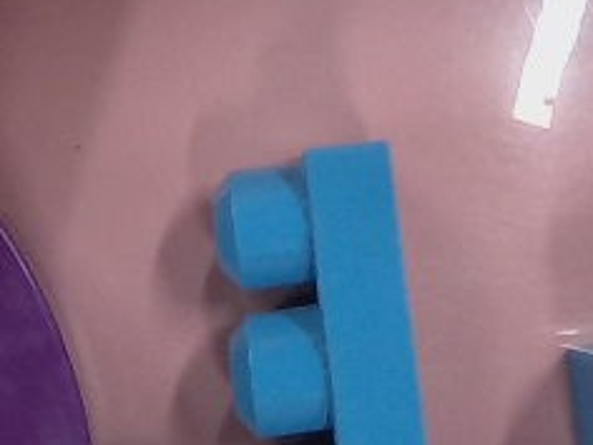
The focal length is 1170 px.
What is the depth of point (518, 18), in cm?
29.7
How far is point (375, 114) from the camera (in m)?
0.29
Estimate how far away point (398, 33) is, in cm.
29.0
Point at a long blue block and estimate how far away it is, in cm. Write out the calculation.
Location: (330, 365)
Opposite edges: (263, 436), (420, 415)
Apparent size = sqrt((420 - 263)^2 + (436 - 415)^2) = 158 px
Actual size: about 3.4 cm
Distance = focal length * actual size / apparent size = 1170 * 3.4 / 158 = 25.2 cm
